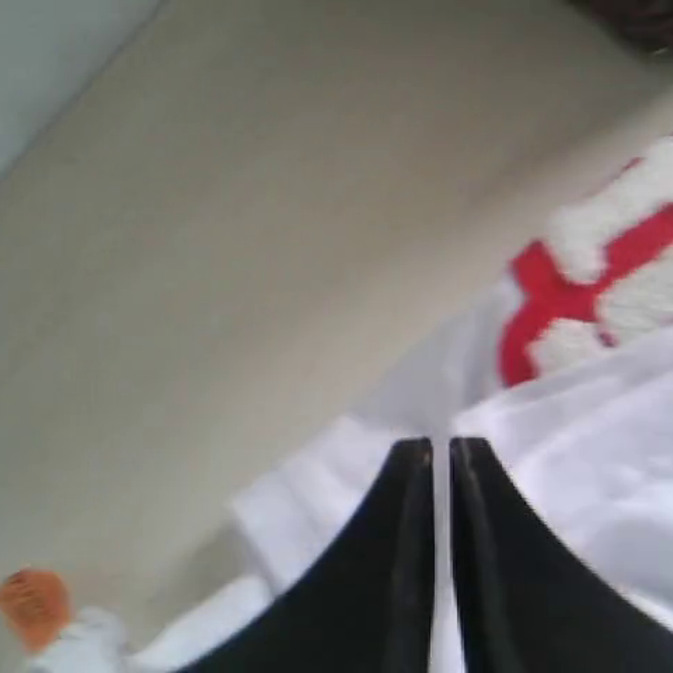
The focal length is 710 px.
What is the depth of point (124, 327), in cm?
27.8
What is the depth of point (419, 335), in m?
0.237
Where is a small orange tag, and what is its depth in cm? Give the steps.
Location: (28, 603)
Opposite edges: (15, 573), (56, 635)
Apparent span = √((56 - 15)² + (635 - 573)²) = 74 px
True span ≈ 2.6 cm
Distance = focal length × true span / apparent span = 710 × 2.6 / 74 = 24.9 cm
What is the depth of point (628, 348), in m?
0.192
